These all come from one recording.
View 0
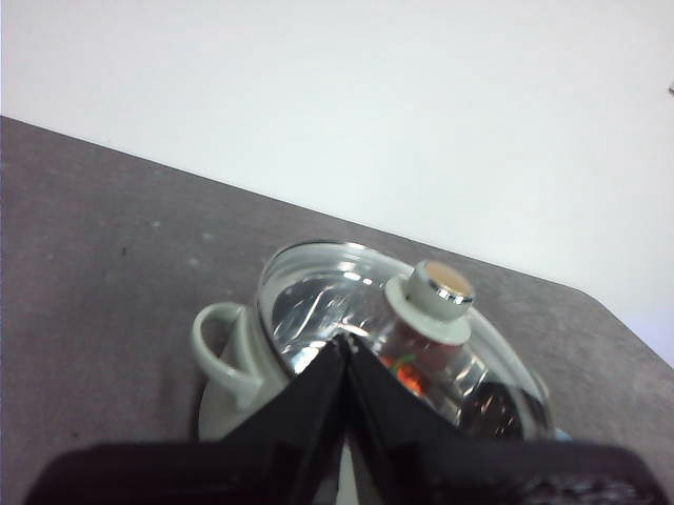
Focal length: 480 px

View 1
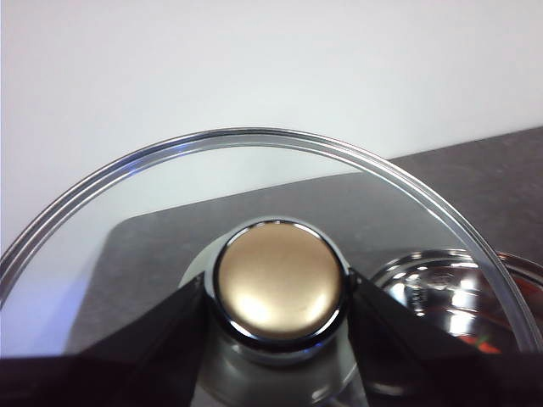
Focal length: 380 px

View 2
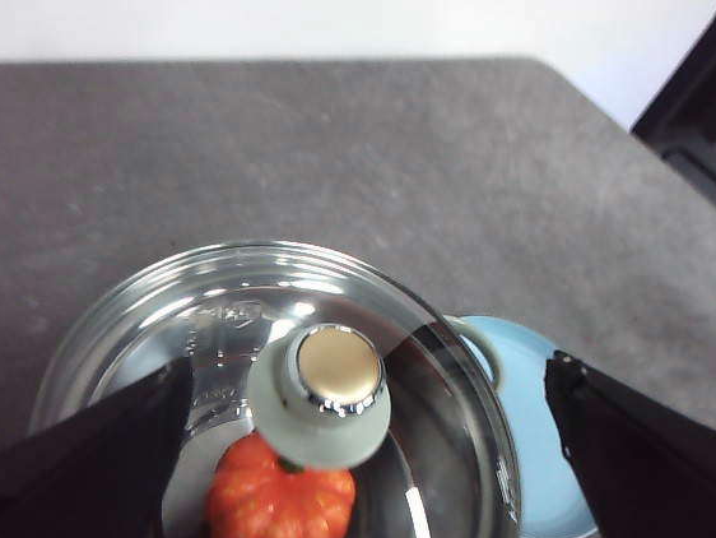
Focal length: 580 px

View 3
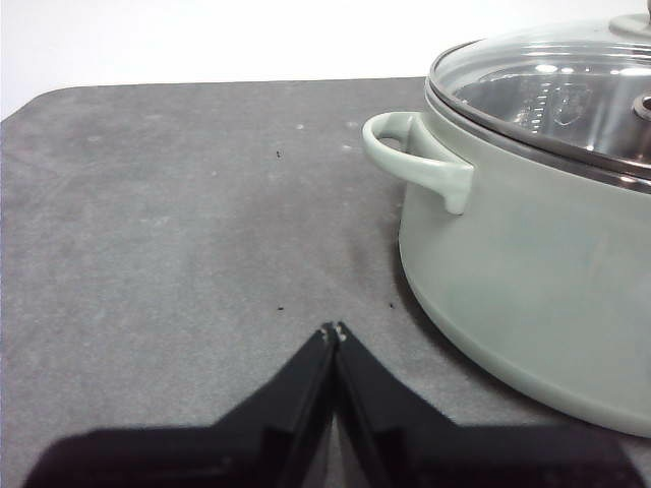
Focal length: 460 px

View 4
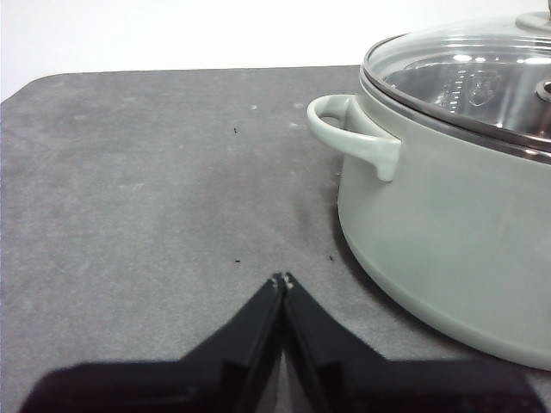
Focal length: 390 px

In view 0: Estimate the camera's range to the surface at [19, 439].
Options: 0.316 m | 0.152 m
0.316 m
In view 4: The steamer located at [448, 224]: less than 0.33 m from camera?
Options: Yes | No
Yes
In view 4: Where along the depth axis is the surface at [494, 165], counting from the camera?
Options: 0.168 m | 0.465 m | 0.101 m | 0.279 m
0.168 m
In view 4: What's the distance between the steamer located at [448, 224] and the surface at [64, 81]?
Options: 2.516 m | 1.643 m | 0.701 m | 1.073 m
0.701 m
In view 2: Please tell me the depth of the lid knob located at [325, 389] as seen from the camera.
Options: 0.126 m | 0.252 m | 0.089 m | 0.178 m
0.252 m
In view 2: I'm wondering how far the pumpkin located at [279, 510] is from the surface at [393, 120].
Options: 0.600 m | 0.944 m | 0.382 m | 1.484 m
0.600 m
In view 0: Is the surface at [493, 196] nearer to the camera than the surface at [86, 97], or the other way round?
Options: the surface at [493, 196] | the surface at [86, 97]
the surface at [86, 97]
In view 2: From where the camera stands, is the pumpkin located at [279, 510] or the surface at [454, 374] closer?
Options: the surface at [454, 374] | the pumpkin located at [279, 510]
the pumpkin located at [279, 510]
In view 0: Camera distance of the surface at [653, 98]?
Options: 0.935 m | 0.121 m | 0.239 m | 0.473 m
0.935 m
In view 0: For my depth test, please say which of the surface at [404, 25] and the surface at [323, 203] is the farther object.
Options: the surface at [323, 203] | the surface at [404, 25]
the surface at [323, 203]
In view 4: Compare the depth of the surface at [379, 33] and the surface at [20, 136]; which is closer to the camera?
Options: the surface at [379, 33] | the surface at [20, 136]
the surface at [20, 136]
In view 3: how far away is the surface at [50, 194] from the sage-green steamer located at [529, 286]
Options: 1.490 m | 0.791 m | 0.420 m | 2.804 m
0.420 m
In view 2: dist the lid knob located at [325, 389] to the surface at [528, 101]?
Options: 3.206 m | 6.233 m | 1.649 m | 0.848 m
0.848 m
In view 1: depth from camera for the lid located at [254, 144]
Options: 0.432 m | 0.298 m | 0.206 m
0.206 m
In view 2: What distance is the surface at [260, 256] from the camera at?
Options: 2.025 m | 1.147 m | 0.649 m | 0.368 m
0.368 m
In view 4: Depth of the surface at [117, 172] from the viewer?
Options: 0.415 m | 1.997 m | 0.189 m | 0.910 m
0.415 m
